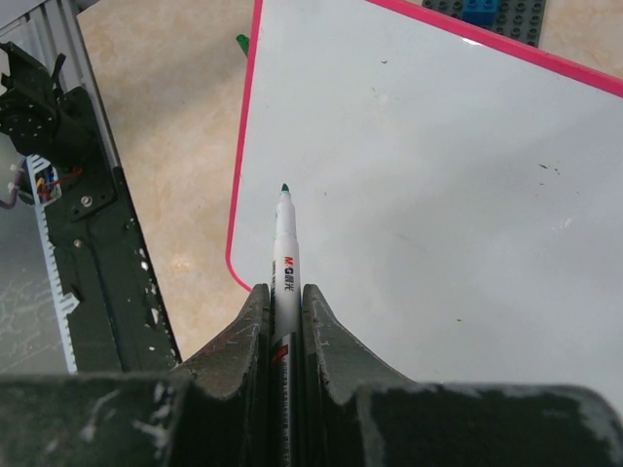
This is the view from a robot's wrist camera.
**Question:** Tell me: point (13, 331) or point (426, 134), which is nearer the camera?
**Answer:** point (426, 134)

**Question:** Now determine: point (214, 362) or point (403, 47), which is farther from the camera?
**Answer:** point (403, 47)

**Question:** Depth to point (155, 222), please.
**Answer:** 19.6in

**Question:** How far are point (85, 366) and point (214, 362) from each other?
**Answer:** 18.3in

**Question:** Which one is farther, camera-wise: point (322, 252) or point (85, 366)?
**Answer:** point (85, 366)

